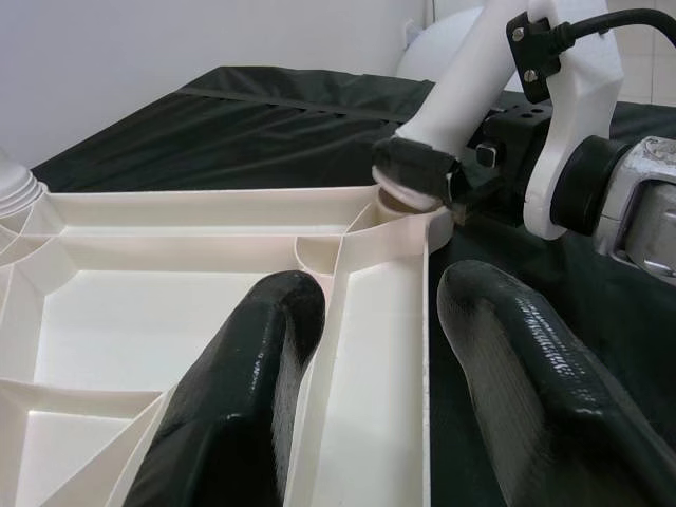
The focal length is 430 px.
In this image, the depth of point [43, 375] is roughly 25.2 cm.
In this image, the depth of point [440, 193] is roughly 24.7 cm.
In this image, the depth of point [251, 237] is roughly 28.1 cm.
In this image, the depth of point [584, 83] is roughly 19.2 cm.
